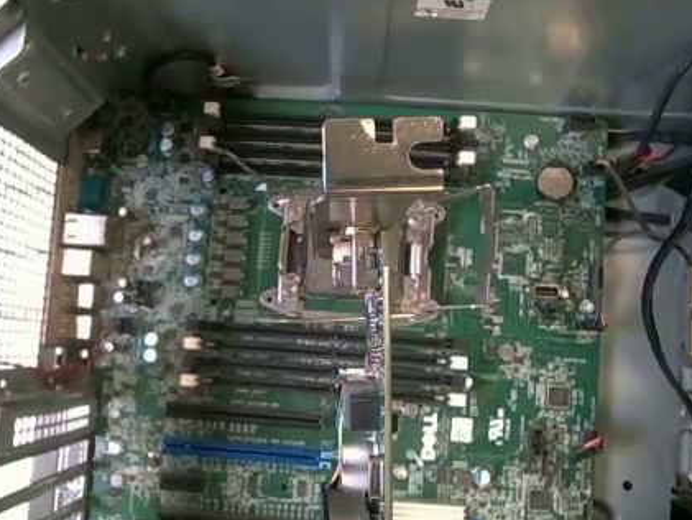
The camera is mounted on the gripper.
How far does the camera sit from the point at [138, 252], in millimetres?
Depth: 376 mm.

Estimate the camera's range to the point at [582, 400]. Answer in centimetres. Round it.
Depth: 36 cm.

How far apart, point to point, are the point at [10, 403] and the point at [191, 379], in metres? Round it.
Roughly 0.10 m in a straight line.

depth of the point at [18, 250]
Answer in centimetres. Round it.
I'd estimate 30 cm.

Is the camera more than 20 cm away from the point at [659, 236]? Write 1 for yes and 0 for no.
1

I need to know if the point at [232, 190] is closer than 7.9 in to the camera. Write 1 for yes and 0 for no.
0

